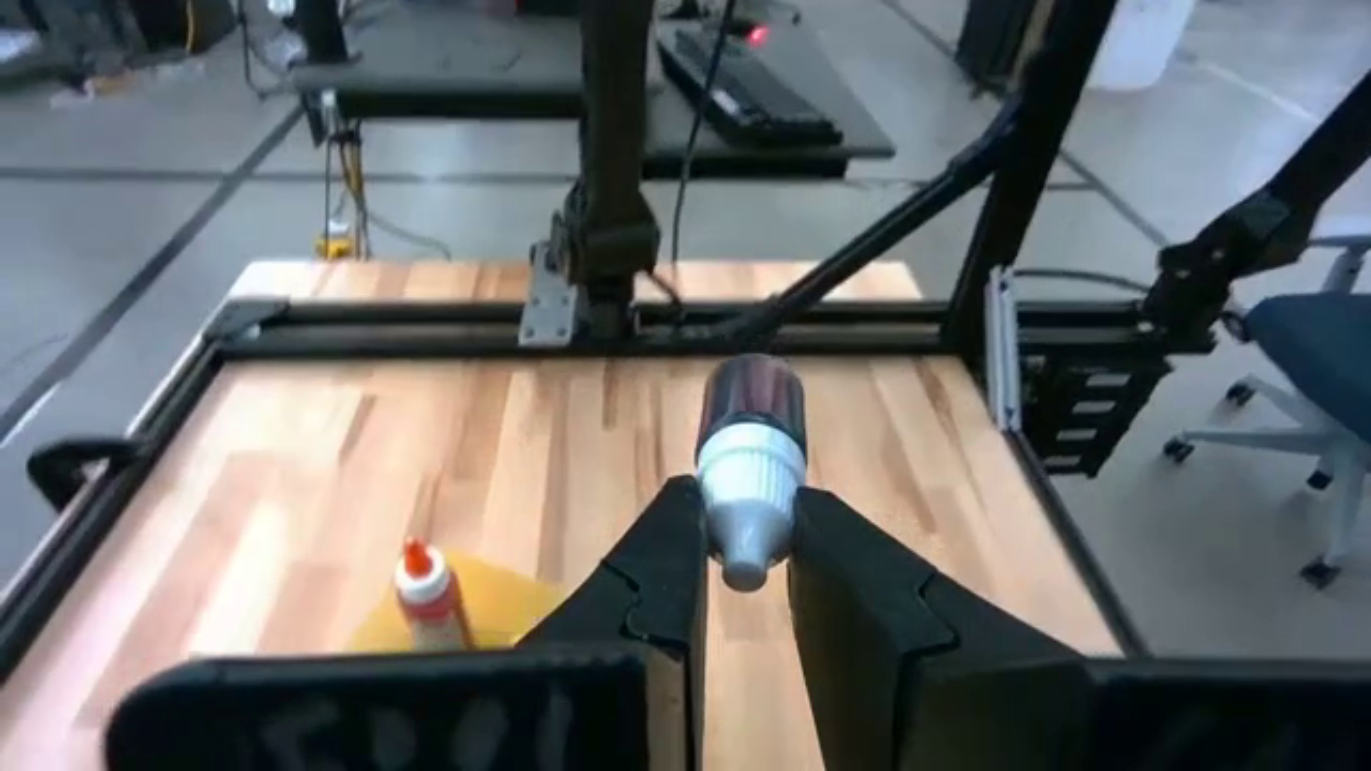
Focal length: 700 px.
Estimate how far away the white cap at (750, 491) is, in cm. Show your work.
Physical size ≈ 2.6 cm
Edge pixels: (750, 422), (750, 590)
Apparent size = 590 − 422 = 168 px
Distance = focal length × physical size / apparent size = 700 × 2.6 / 168 = 10.8 cm
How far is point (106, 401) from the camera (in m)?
1.838
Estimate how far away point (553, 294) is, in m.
0.716
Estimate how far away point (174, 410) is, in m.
0.587
